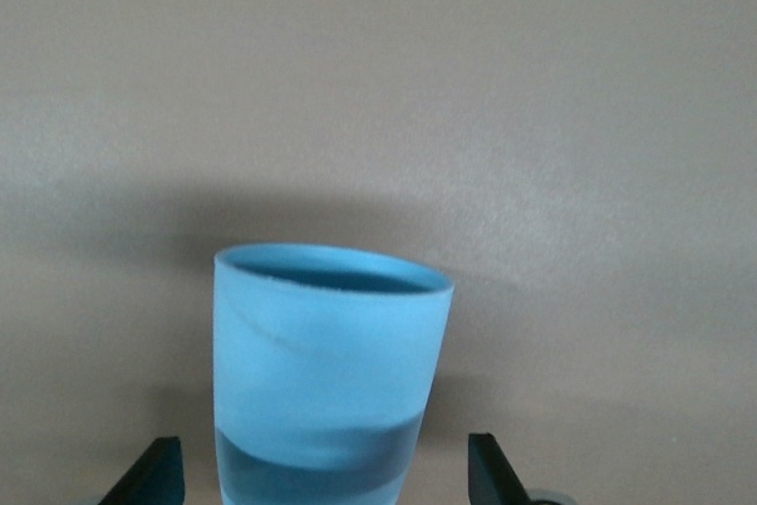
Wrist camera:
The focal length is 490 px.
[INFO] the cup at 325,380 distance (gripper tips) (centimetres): 4
